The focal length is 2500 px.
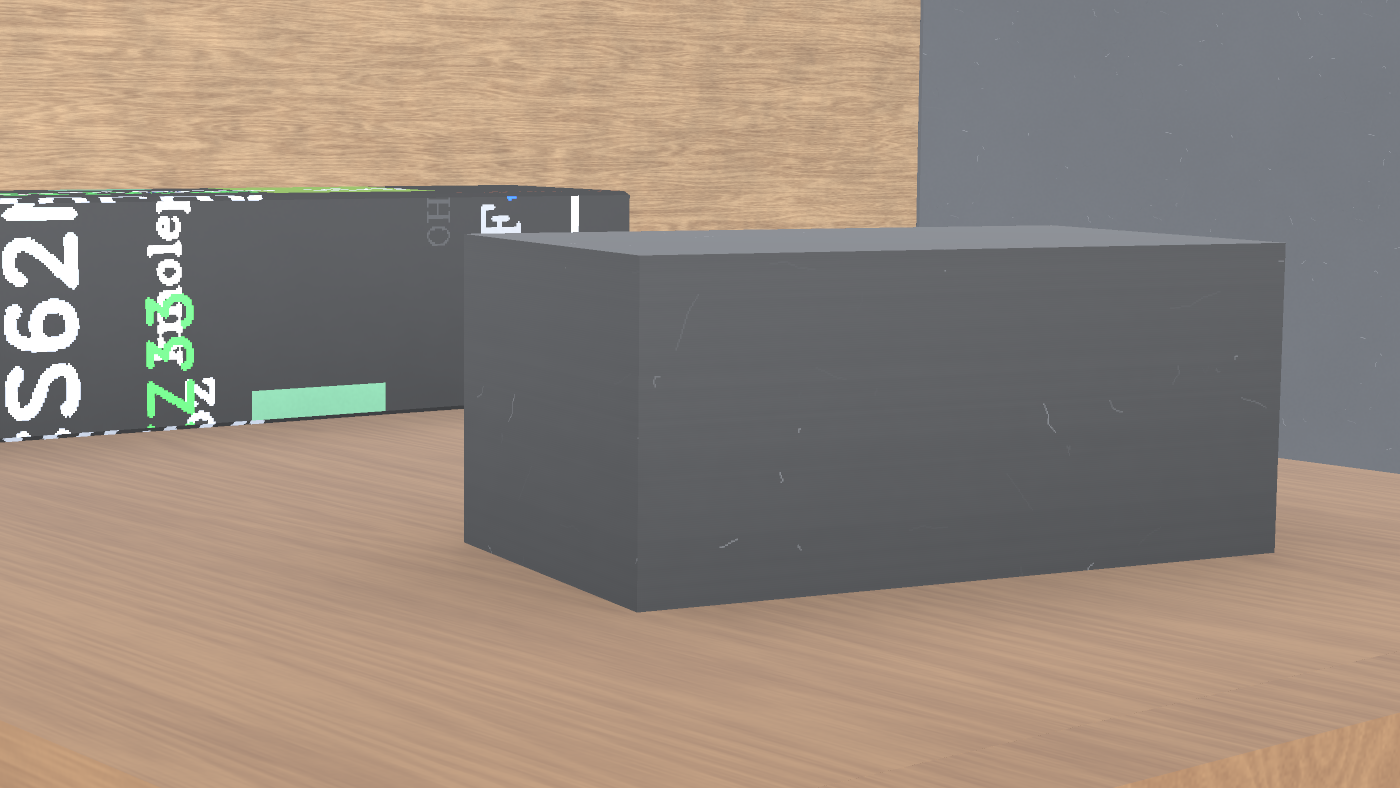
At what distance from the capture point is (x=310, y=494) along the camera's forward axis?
14.88 inches

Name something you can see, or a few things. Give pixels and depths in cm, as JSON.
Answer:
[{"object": "block", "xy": [866, 406], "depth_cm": 30.3}]

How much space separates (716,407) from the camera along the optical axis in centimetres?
29.3

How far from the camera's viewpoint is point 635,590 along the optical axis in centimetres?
29.1

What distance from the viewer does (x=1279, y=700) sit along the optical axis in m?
0.248

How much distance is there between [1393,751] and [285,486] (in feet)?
0.639

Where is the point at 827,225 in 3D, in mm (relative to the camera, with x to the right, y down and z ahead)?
(219, -290, 4295)

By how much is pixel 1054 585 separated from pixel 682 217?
3.775 m

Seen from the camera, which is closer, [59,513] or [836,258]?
[836,258]

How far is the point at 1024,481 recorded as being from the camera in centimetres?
31.5

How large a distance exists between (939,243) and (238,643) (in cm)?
10.5

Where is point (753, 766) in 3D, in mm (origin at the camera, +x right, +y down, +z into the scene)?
(5, 33, 223)

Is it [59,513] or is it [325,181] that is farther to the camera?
[325,181]

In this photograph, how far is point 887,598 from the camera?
0.301 m

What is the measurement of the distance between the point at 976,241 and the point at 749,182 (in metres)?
3.853

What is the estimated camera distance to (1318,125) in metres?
0.715

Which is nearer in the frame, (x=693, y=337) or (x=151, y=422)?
(x=693, y=337)

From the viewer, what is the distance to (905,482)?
30.7cm
